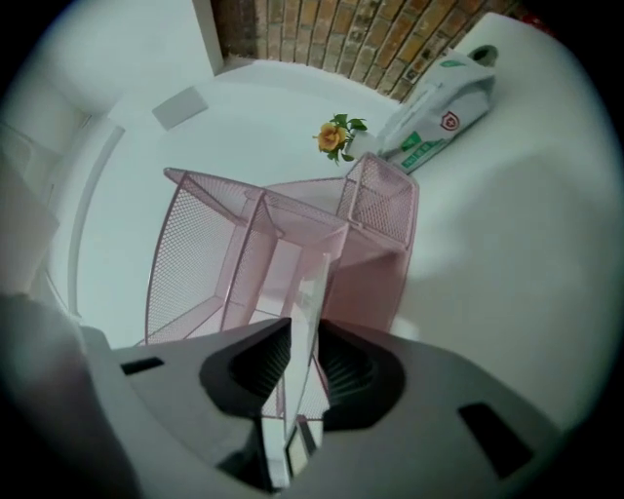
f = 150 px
[request] Find the distance between the small flower at 336,137 and the camera. In inches, please.
[reply] Roughly 9.8 inches from the viewpoint.
[request] What distance is point 374,122 from the camera at in inches?
[reply] Maybe 15.9 inches.
[request] distance from camera to point 385,309 in inches?
[reply] Around 5.6 inches.
[request] Need depth of point 315,188 from the camera. In inches, please.
[reply] About 9.5 inches.
[request] need distance the small flower at 336,137 to point 385,309
In inches, please.
[reply] Around 12.1 inches, point to point.
[request] Q: distance between point 374,122 and point 207,310 in inches?
[reply] Straight line: 30.1 inches.
[request] whether point 418,242 is farther from the viewer than point 207,310
(yes/no)
[reply] no
[request] Length of the straight line joining point 396,174 and point 391,233 in inches?
[reply] My estimate is 2.8 inches.
